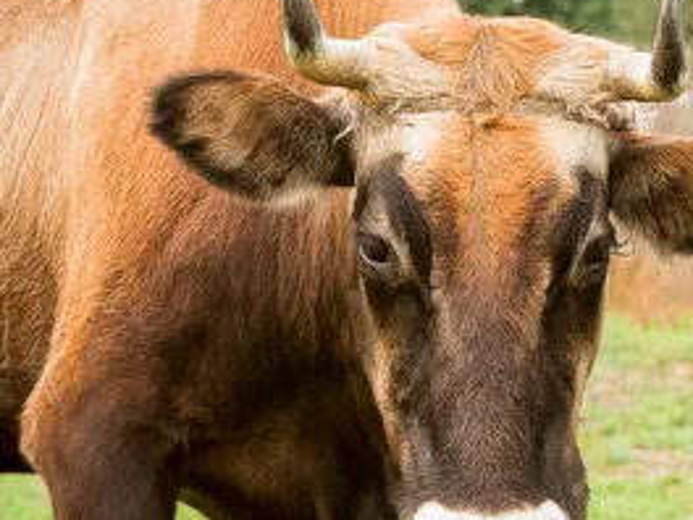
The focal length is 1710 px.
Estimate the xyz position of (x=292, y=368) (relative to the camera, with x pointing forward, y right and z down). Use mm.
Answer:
(3811, -119, 242)

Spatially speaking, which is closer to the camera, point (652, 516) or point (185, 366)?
point (185, 366)

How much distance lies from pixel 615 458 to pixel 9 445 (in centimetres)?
490

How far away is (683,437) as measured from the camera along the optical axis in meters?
9.17

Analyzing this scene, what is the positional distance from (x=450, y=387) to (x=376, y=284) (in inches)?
11.8

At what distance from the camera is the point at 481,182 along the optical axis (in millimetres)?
3260

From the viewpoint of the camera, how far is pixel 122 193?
388cm

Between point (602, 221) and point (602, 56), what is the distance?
1.28ft

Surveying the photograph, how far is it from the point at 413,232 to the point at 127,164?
90cm

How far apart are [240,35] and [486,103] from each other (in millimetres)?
833

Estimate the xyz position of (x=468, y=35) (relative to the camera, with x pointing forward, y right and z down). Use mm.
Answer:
(3567, 254, -465)

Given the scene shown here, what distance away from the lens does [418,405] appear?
3.32 meters

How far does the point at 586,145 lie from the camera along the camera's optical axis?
3422 mm

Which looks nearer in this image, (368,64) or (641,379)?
(368,64)

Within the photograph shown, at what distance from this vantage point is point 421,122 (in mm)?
3395

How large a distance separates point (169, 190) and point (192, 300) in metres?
0.27

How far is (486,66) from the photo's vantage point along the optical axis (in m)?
3.46

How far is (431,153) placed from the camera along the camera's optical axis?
3336 mm

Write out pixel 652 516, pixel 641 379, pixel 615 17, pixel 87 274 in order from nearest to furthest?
pixel 87 274, pixel 652 516, pixel 641 379, pixel 615 17

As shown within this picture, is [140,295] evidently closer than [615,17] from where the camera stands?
Yes

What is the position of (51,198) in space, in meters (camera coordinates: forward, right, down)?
(4.17, -0.70, -0.15)

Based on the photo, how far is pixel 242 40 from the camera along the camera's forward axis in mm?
4005

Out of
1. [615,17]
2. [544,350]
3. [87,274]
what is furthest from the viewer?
[615,17]
